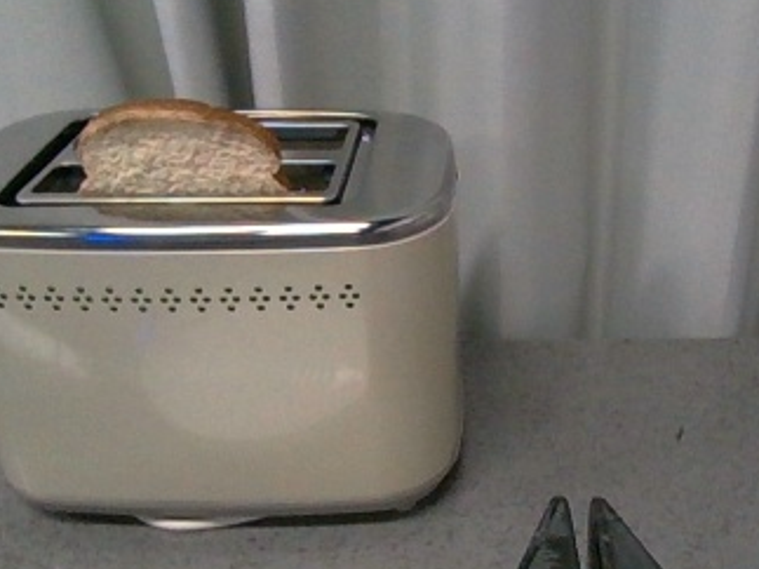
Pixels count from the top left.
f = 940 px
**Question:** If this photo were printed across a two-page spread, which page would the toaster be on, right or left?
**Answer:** left

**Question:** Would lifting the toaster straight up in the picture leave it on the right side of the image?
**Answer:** no

